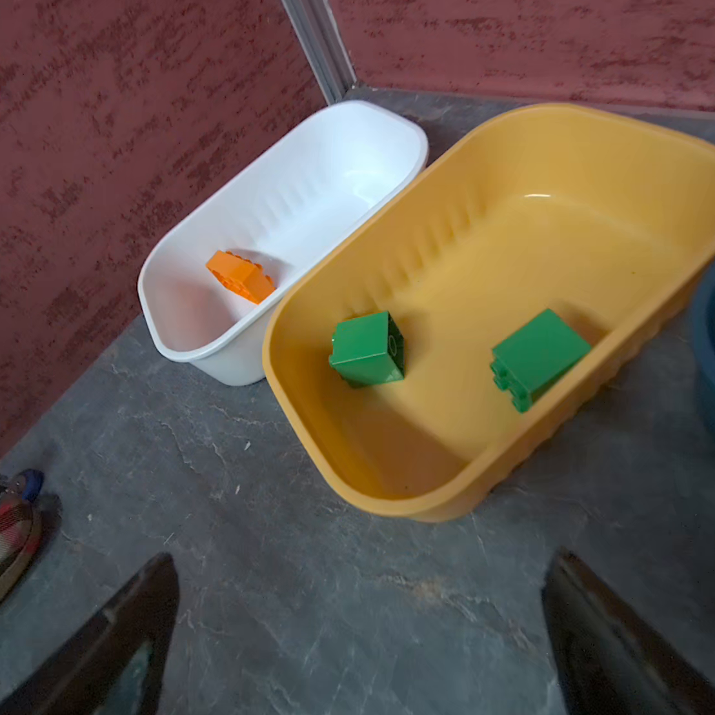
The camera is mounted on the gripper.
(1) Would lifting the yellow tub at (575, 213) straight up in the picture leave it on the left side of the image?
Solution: no
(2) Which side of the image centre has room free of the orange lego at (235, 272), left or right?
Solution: right
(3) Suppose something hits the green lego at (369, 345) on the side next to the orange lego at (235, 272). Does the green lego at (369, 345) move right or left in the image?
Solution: right
